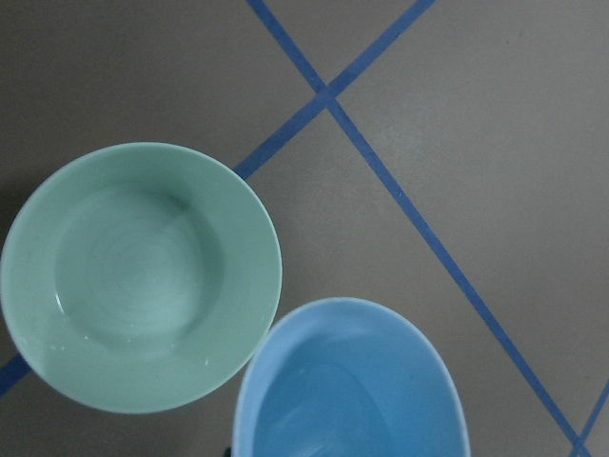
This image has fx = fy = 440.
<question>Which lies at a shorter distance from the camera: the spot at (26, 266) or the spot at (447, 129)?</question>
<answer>spot at (26, 266)</answer>
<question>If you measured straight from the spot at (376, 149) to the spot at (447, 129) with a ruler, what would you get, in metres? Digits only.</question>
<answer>0.072</answer>
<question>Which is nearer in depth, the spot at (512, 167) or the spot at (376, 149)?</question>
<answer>spot at (376, 149)</answer>
